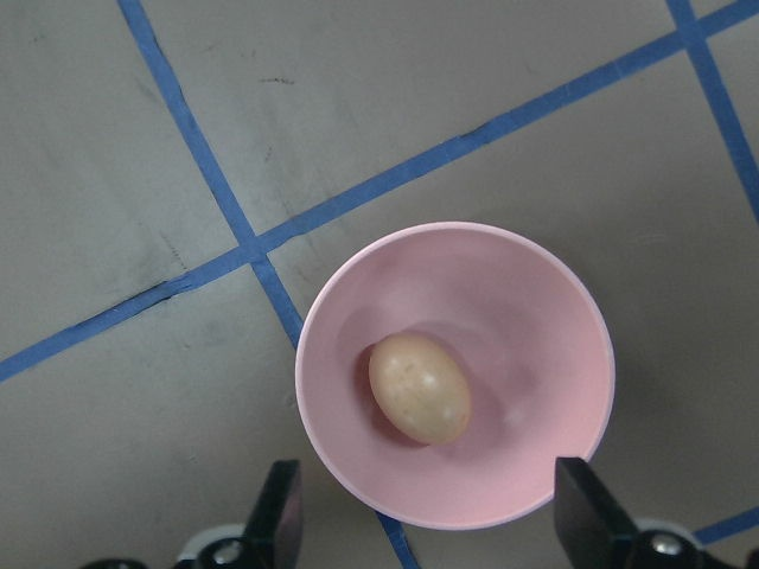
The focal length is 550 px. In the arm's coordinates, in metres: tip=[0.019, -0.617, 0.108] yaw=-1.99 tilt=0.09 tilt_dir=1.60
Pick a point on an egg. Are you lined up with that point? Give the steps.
Egg: pixel (420, 388)
Spot straight below the gripper: (426, 387)
Offset right in the image ~ -0.003 m
Offset up in the image ~ 0.000 m
Image right, in the arm's axes = (cos(yaw), sin(yaw)) = (cos(-1.99), sin(-1.99)) = (-0.407, -0.913)
Image up, in the arm's axes = (-sin(yaw), cos(yaw)) = (0.913, -0.407)
Move = offset right * image right + offset up * image up = -0.003 * (-0.407, -0.913) + 0.000 * (0.913, -0.407) = (0.001, 0.003) m
Goal = tip + move = (0.019, -0.617) + (0.001, 0.003) = (0.020, -0.614) m
Length of the move = sqrt(0.001**2 + 0.003**2) = 0.003 m
Lined up (within 0.02 m)? 0.003 < 0.02, so yes
